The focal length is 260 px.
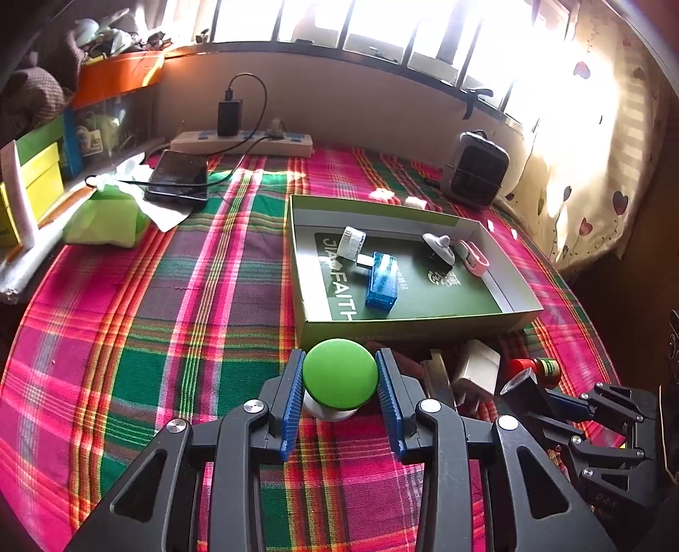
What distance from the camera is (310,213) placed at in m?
0.250

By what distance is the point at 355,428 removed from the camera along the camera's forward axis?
13.9 centimetres

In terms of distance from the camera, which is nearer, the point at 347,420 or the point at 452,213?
the point at 347,420

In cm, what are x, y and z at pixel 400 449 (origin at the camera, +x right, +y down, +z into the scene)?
(1.8, 4.7, 6.5)

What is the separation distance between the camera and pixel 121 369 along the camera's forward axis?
0.396 ft

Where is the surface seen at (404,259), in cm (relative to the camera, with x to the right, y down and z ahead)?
(6.6, -2.9, 25.8)

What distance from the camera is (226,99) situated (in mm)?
334

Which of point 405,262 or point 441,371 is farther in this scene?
point 405,262

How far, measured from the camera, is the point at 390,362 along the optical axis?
0.107 meters

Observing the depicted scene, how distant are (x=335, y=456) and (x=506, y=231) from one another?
1.550 feet

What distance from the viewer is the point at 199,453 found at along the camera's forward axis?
0.061 metres

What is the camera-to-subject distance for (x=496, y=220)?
44.2cm

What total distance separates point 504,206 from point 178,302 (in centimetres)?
63.7

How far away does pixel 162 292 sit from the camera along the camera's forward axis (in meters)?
0.169

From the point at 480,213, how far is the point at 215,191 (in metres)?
0.450

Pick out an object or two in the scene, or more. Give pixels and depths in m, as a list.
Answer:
- blue case [382,280]: 0.204 m
- green-lidded jar [340,372]: 0.106 m
- white knob [441,247]: 0.252 m
- green tray [408,329]: 0.163 m
- pink clip [473,257]: 0.267 m
- white cap [353,241]: 0.220 m

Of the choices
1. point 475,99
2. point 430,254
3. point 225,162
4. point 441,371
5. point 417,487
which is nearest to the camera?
point 417,487

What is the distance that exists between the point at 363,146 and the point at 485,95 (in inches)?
13.11
